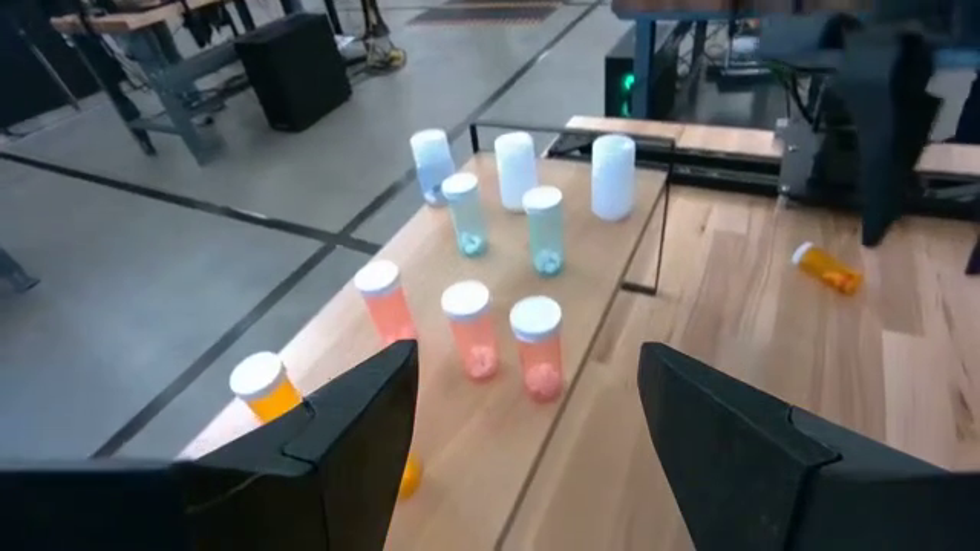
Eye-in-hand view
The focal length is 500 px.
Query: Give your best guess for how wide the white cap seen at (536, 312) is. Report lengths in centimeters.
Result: 2.5 centimeters
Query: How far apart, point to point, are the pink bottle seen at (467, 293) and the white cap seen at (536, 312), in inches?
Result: 1.7 inches
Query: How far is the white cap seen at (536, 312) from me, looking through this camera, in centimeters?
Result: 25.2 centimeters
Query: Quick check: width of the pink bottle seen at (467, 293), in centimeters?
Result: 2.3 centimeters
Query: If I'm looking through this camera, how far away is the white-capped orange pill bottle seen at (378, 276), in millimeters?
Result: 296 millimeters
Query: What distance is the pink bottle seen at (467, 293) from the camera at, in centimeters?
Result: 27.4 centimeters
